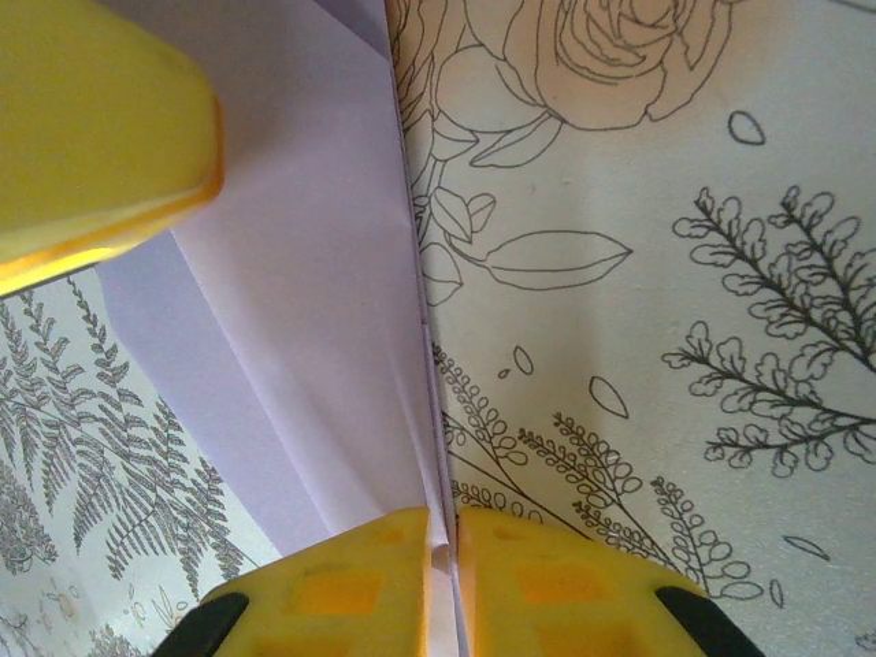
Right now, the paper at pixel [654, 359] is 47 mm from the gripper tips.
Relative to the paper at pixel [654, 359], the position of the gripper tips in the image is lower.
